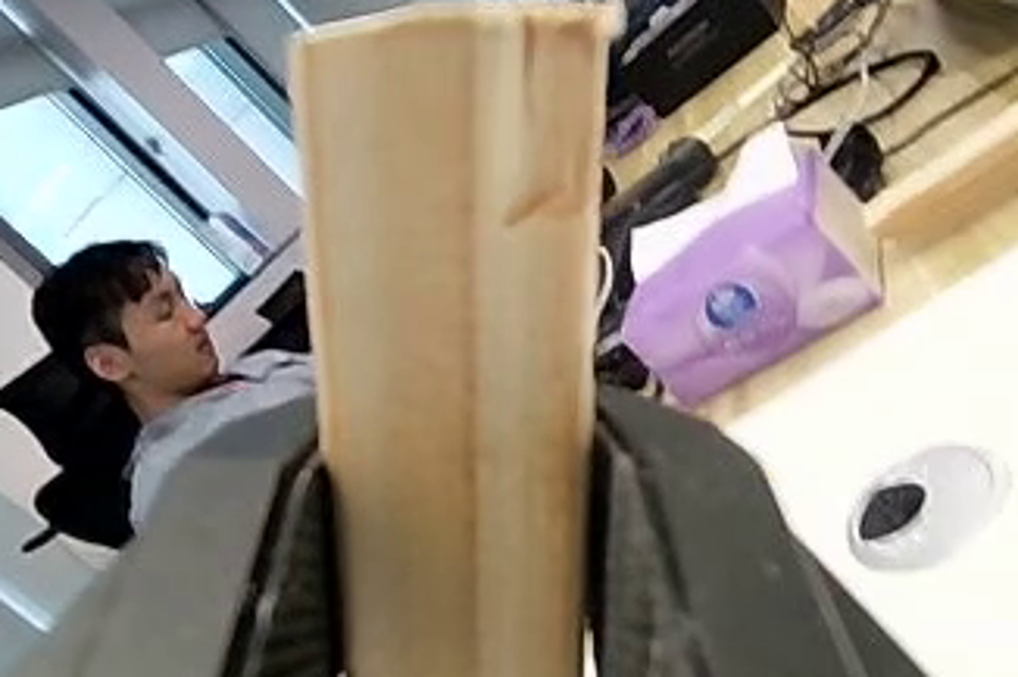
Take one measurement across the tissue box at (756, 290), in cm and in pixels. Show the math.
Real size ≈ 9.7 cm
Edge pixels: (694, 211), (802, 348)
Size in the image = √((802 - 694)² + (348 - 211)²) = 174 px
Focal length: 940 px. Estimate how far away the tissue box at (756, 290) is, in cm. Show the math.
Distance from the camera = focal length · real size / size in the image = 940 · 9.7 / 174 = 52.4 cm
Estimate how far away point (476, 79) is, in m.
0.073
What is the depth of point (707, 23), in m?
1.197
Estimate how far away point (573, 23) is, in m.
0.074
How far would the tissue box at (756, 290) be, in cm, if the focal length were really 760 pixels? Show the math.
Distance from the camera = focal length · real size / size in the image = 760 · 9.7 / 174 = 42.4 cm
